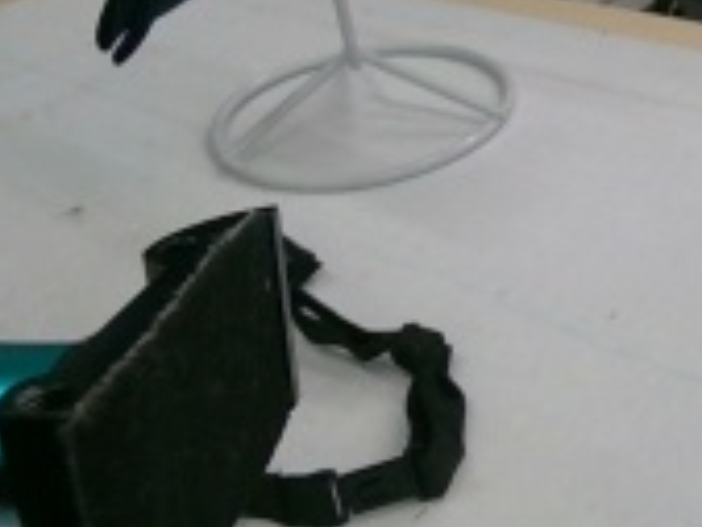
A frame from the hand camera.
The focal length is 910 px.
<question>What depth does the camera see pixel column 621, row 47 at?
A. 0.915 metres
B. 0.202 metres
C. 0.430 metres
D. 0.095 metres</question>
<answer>C</answer>
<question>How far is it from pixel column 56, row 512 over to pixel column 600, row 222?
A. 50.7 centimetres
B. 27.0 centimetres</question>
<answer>B</answer>
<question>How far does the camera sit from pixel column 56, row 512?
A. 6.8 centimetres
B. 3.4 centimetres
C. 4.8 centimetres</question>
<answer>A</answer>
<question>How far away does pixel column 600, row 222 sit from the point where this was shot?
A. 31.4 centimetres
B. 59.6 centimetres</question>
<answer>A</answer>
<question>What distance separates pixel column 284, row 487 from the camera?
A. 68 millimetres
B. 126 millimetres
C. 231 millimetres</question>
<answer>C</answer>
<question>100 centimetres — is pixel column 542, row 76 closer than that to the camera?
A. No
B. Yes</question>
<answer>B</answer>
